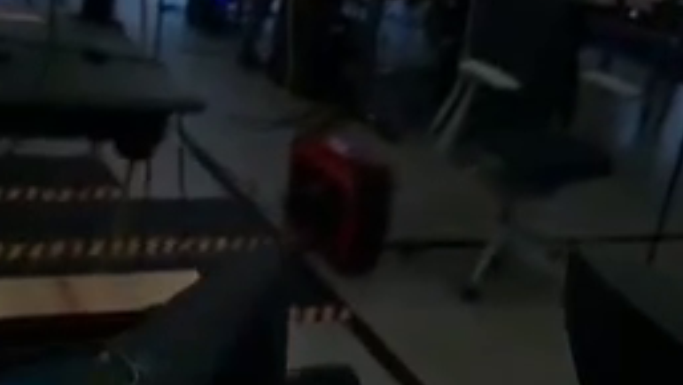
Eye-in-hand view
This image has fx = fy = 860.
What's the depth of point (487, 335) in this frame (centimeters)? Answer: Its depth is about 277.2 cm.
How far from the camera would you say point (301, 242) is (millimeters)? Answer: It's roughly 3246 mm from the lens.
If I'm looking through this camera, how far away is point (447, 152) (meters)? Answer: Roughly 3.002 m.
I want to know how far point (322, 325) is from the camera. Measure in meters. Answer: Looks like 2.694 m.
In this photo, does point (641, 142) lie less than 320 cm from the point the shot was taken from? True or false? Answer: false
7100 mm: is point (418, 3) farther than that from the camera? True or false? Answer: false
